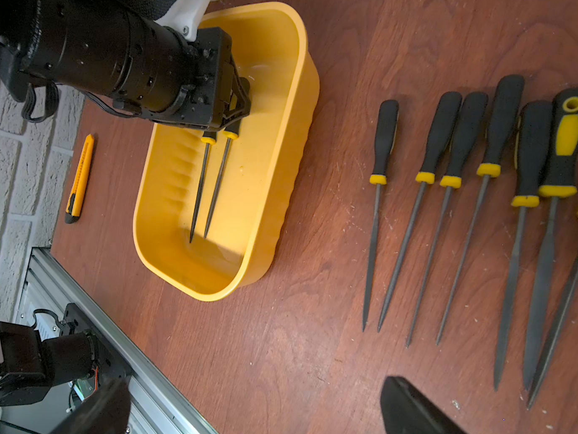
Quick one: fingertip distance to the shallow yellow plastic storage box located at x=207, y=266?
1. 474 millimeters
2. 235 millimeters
2
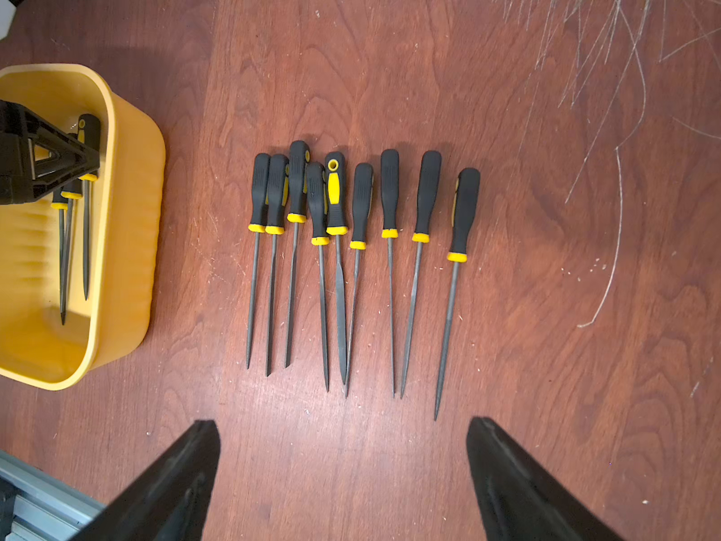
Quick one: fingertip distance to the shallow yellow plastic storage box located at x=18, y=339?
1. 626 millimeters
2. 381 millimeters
2
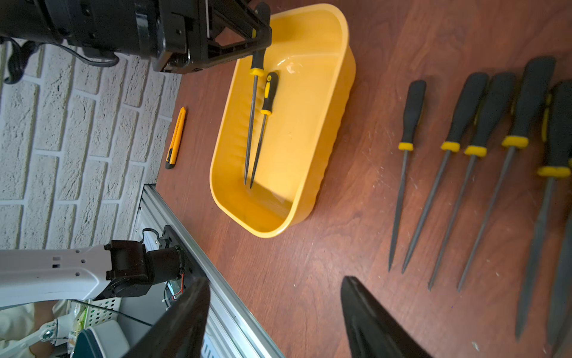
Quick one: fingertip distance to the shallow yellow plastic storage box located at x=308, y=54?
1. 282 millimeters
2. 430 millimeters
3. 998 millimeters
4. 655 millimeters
1
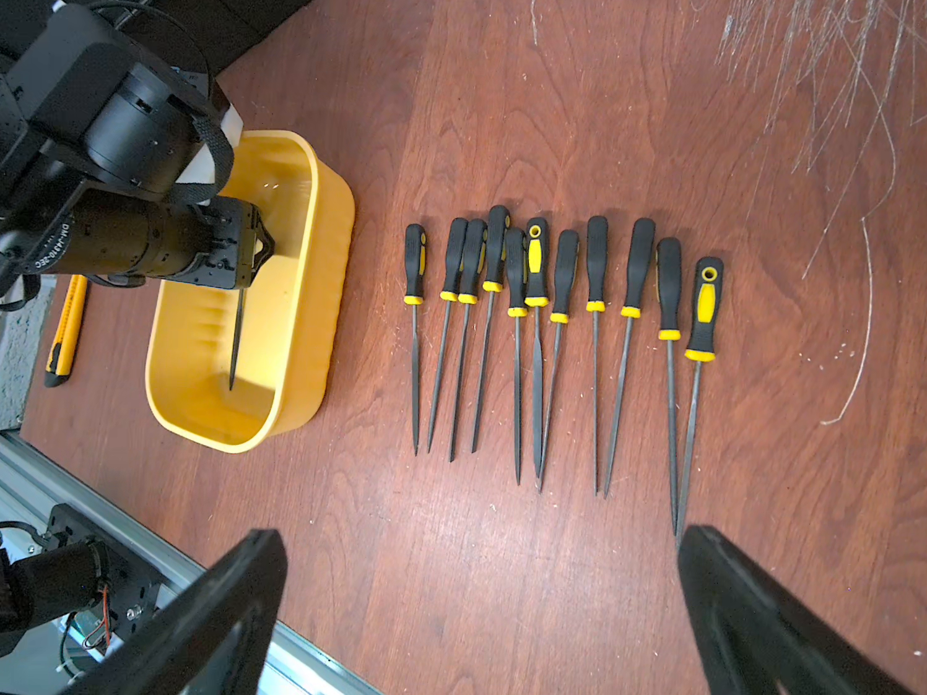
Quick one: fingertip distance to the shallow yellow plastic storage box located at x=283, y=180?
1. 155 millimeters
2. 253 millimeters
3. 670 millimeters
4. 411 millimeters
4
